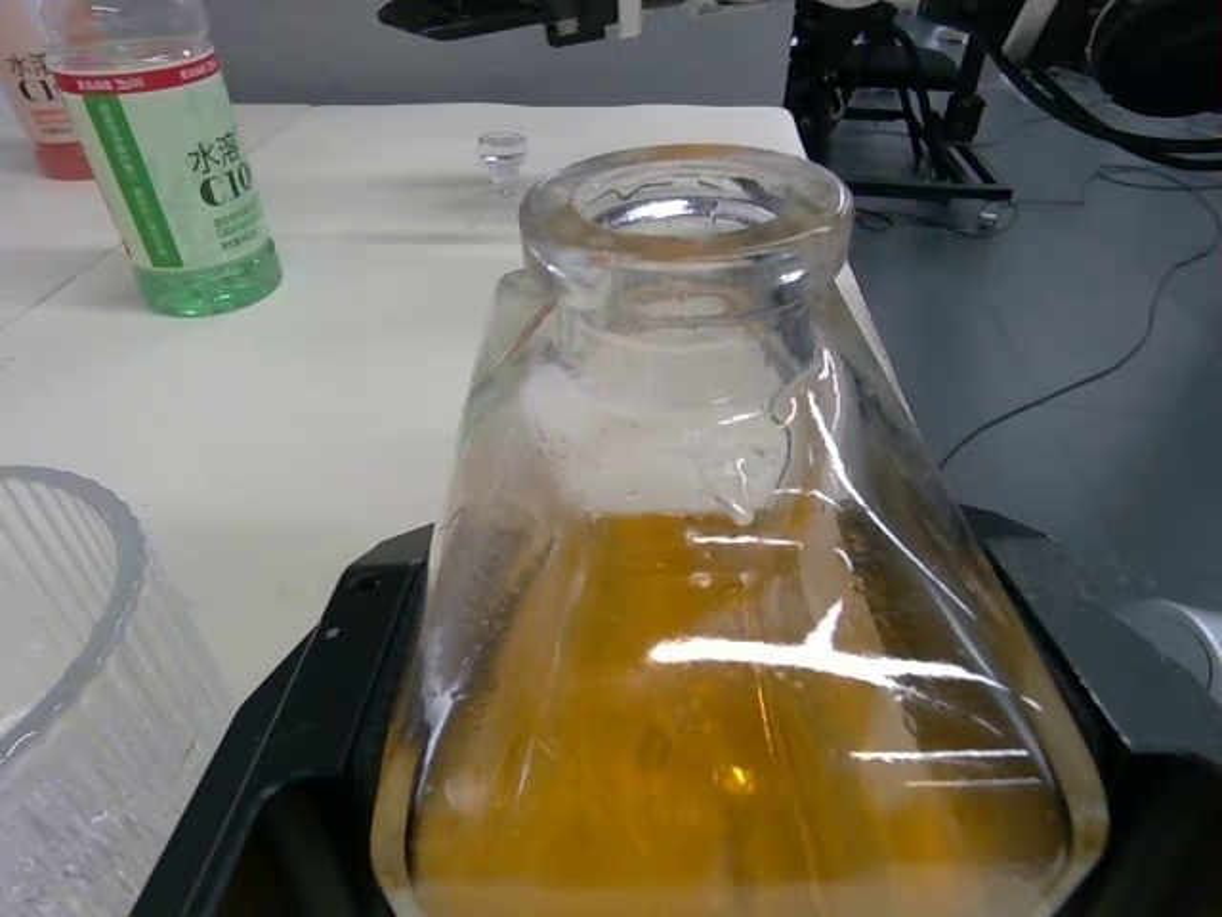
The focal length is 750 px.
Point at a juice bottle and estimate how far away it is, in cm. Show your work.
Pixel: (182, 163)
Edges: (92, 169), (236, 126)
Size in pixels = sqrt((236 - 92)^2 + (169 - 126)^2) = 150 px
Physical size ≈ 6.1 cm
Distance = focal length * physical size / size in pixels = 750 * 6.1 / 150 = 30.5 cm
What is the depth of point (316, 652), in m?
0.07
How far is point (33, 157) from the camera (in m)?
0.52
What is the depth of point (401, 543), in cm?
8.1
